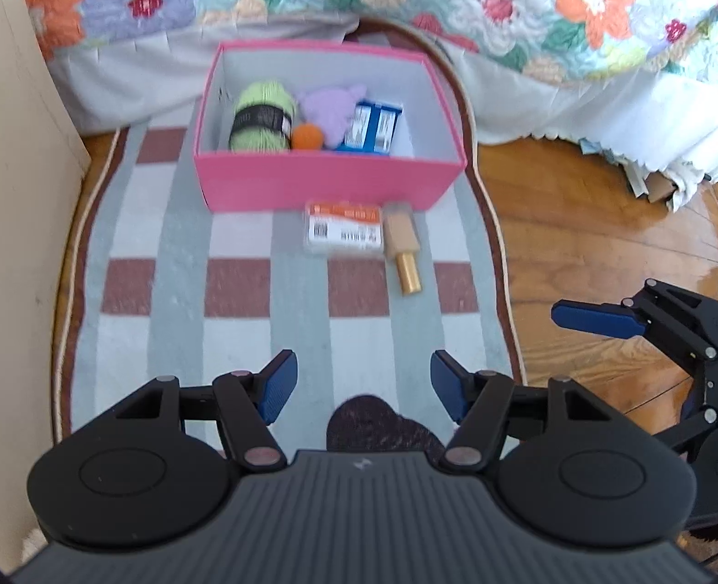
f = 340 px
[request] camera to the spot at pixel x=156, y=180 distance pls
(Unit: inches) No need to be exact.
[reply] 14 inches.
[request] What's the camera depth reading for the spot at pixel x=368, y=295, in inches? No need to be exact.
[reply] 15 inches.
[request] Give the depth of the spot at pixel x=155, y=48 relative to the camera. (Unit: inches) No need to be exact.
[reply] 12 inches.
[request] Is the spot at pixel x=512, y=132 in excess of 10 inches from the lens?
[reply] Yes.
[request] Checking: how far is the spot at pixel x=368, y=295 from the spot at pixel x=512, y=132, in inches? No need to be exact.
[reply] 15 inches.
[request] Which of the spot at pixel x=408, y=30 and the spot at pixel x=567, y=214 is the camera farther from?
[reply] The spot at pixel x=567, y=214.
